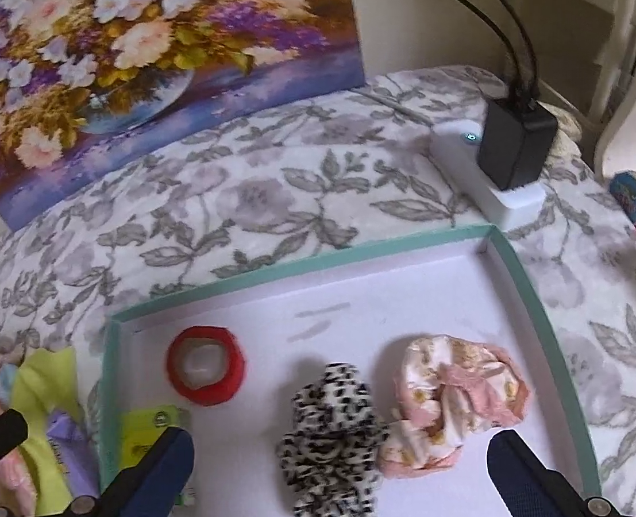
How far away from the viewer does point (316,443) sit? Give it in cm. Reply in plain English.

It's about 16.0 cm away.

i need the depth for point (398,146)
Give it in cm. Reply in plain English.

Its depth is about 33.1 cm.

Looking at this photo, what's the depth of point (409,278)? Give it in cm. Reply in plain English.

I'd say 24.3 cm.

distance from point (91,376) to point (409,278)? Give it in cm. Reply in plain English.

They're about 27.2 cm apart.

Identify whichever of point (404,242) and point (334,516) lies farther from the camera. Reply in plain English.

Point (404,242) is deeper.

